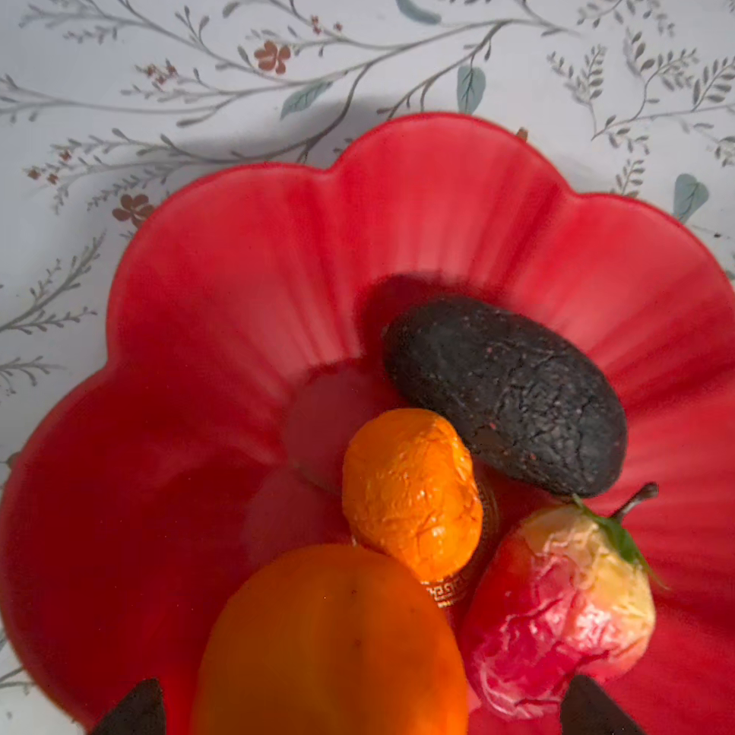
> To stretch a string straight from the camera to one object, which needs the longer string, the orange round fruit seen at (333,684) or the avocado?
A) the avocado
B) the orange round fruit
A) the avocado
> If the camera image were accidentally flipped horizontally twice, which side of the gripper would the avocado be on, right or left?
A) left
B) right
B) right
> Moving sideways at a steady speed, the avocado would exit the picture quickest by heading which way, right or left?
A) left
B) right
B) right
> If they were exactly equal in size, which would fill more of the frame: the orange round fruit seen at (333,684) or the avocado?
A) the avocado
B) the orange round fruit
B) the orange round fruit
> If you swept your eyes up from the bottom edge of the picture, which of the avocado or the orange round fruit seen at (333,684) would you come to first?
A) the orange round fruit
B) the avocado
A) the orange round fruit
